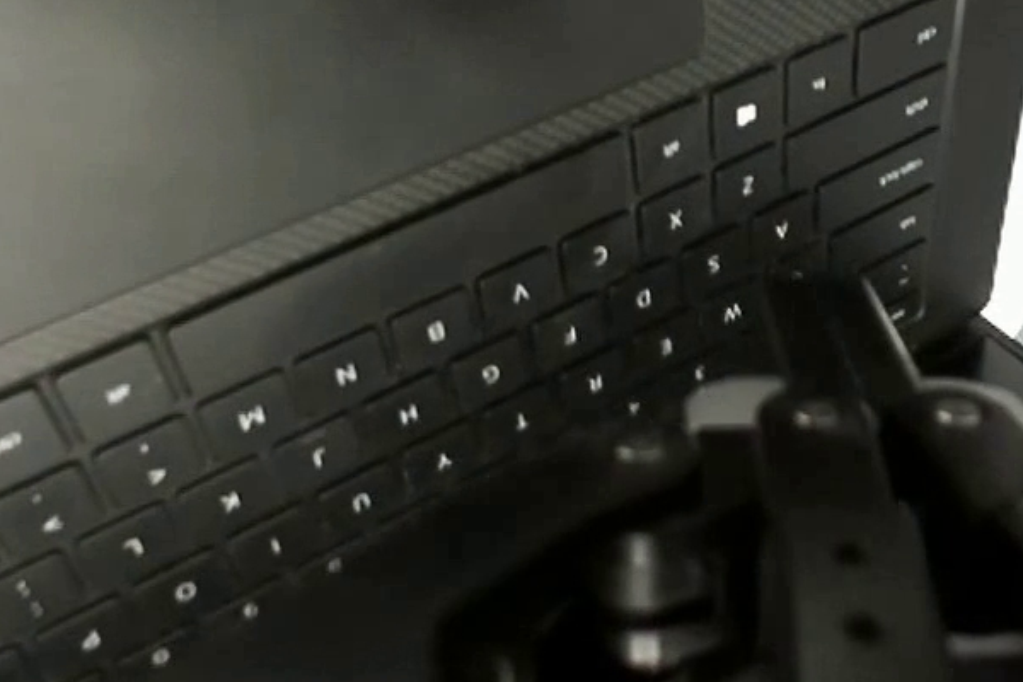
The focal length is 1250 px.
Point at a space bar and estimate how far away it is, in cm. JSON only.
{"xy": [423, 258], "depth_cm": 23.5}
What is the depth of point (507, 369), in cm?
26.3
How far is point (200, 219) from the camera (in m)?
0.21
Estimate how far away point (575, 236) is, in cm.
25.3
